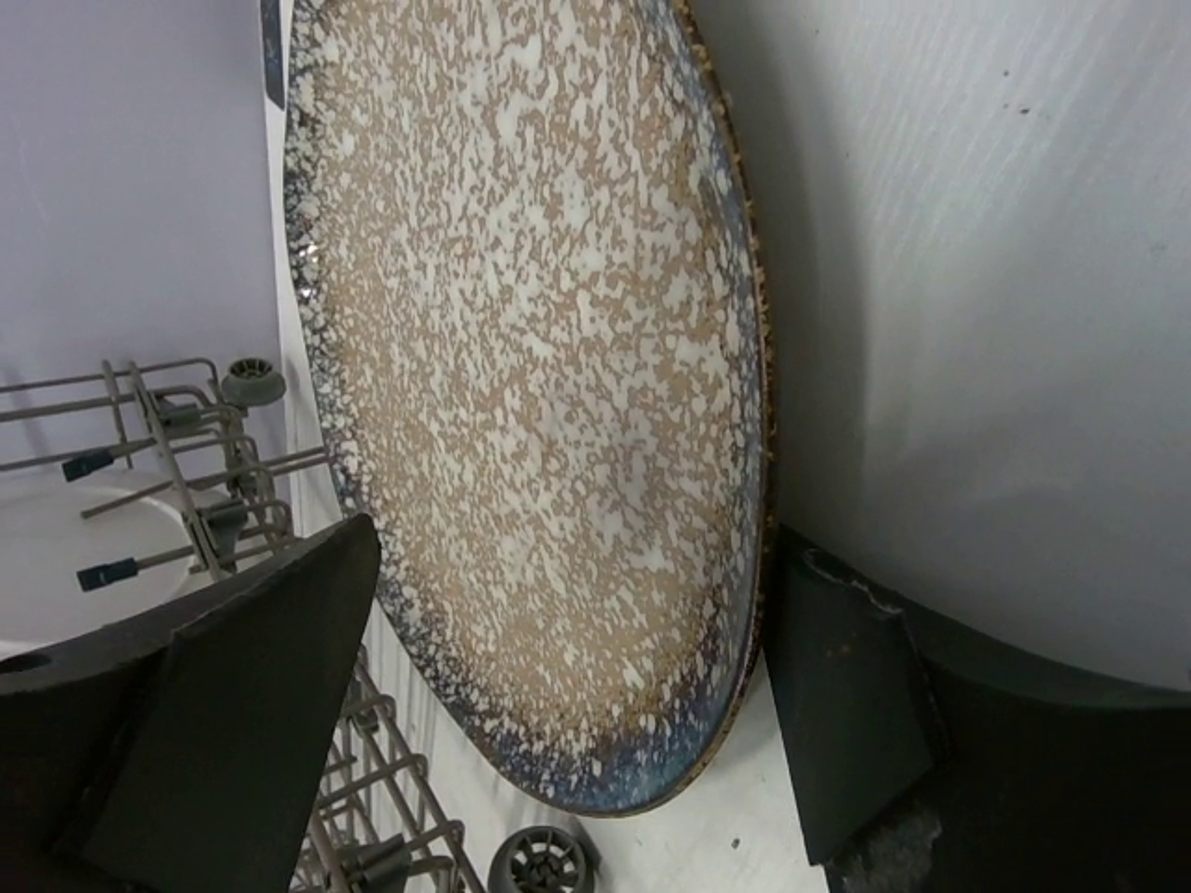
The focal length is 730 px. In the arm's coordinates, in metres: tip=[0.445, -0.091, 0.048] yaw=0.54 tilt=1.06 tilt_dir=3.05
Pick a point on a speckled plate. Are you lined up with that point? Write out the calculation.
Speckled plate: at (527, 278)
Where the gripper would land if lowered vertically: (661, 510)
Error right in the image ≈ -0.057 m
Error up in the image ≈ 0.046 m
Image right, in the arm's axes = (cos(yaw), sin(yaw)) = (cos(0.54), sin(0.54)) = (0.858, 0.514)
Image up, in the arm's axes = (-sin(yaw), cos(yaw)) = (-0.514, 0.858)
Move = error right × image right + error up × image up = -0.057 × (0.858, 0.514) + 0.046 × (-0.514, 0.858) = (-0.073, 0.010) m
Goal = tip + move = (0.445, -0.091) + (-0.073, 0.010) = (0.372, -0.081) m
Distance to move = √((-0.073)² + 0.010²) = 0.074 m
Lined up (within 0.02 m)? 0.074 ≥ 0.02, so no
